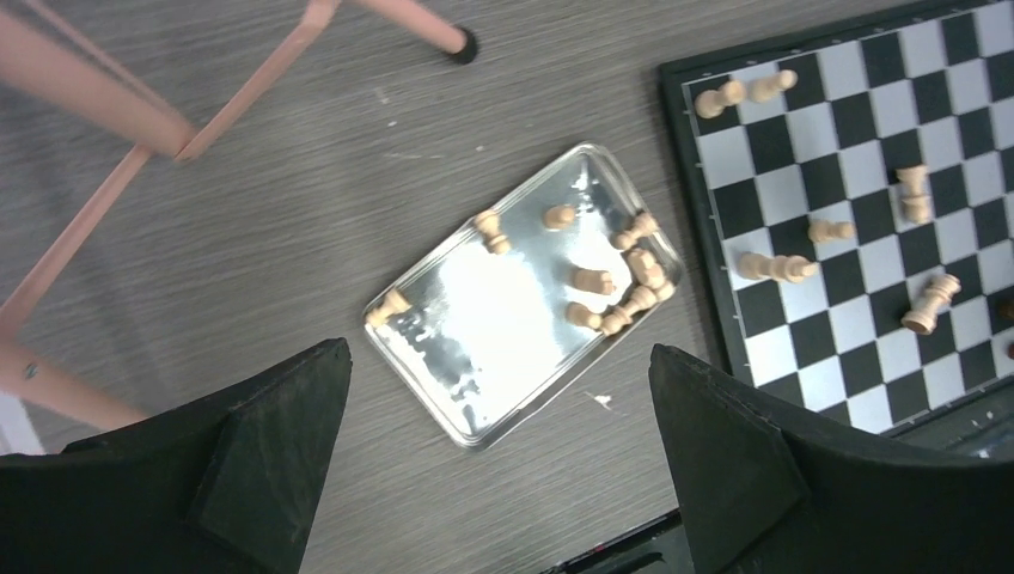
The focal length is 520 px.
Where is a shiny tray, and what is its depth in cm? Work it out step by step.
Location: (483, 347)
Endpoints: (413, 389), (642, 201)
Span in pixels = √((642 - 413)² + (389 - 201)²) = 296 px
Actual span ≈ 19.6 cm
Depth = focal length · actual span / span in pixels = 520 · 19.6 / 296 = 34.4 cm
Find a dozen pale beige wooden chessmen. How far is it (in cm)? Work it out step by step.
Location: (396, 305)
Endpoints: (373, 326), (402, 296)
Span in pixels = √((402 - 373)² + (326 - 296)²) = 42 px
Actual span ≈ 2.6 cm
Depth = focal length · actual span / span in pixels = 520 · 2.6 / 42 = 32.2 cm
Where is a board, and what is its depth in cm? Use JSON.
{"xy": [899, 101], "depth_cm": 37.4}
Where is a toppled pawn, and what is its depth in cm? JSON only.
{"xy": [787, 268], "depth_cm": 31.2}
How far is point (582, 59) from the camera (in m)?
0.343
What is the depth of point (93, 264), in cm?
28.8
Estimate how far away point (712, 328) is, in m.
0.377
